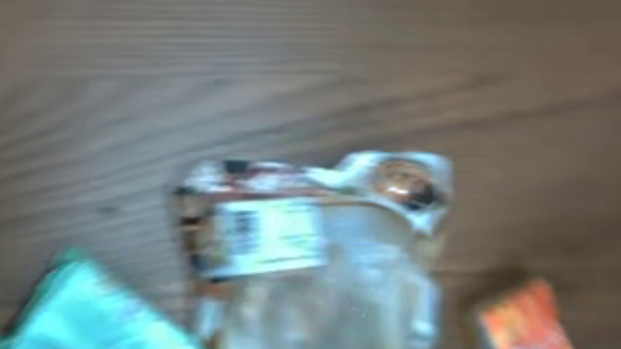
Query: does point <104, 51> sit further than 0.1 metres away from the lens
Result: Yep.
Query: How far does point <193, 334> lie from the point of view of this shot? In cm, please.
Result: 35.3
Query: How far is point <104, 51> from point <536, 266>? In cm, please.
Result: 31.1
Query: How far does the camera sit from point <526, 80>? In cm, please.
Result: 45.7
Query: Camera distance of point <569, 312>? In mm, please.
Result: 451
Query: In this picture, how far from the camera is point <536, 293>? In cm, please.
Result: 41.1
